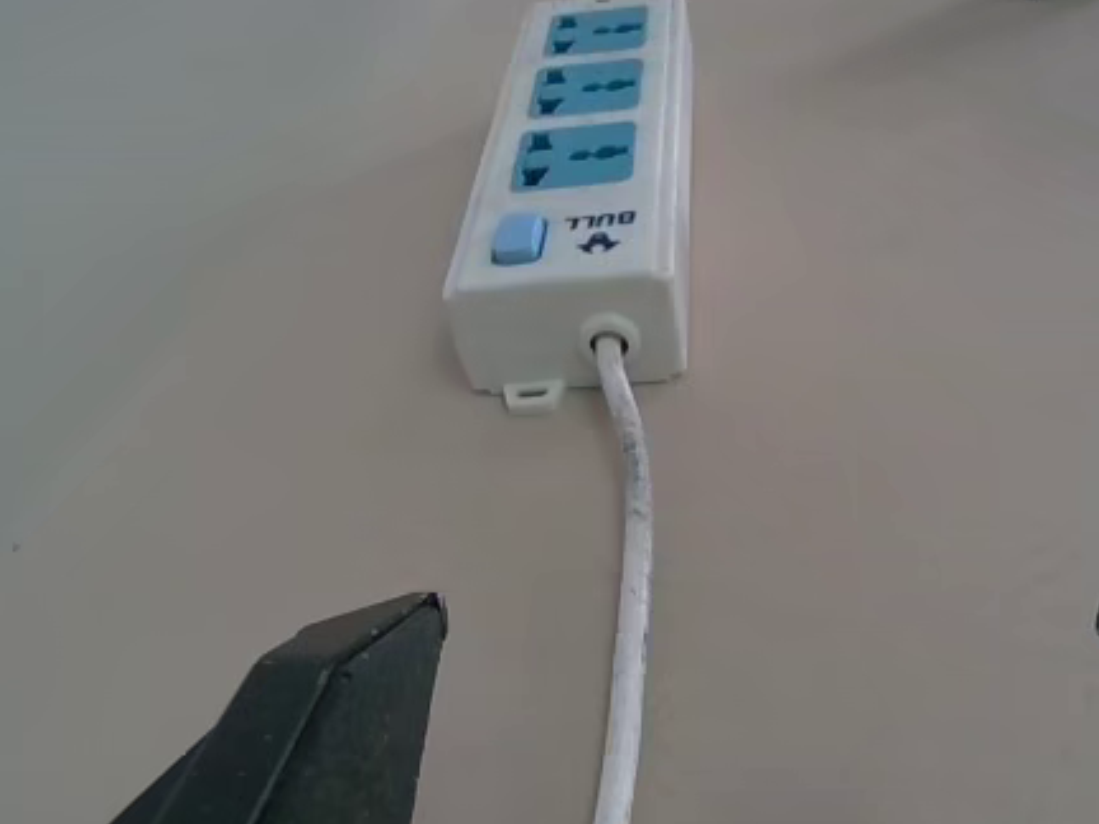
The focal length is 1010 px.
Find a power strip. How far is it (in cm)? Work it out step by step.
Location: (576, 232)
Edges: (470, 198), (686, 202)
Size in the image = √((686 - 470)² + (202 - 198)²) = 216 px
True size ≈ 5.6 cm
Depth = focal length × true size / size in the image = 1010 × 5.6 / 216 = 26.2 cm
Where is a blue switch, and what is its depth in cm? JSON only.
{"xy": [517, 240], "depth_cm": 23.9}
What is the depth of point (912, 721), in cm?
18.6
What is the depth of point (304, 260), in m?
0.33
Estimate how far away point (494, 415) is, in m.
0.26
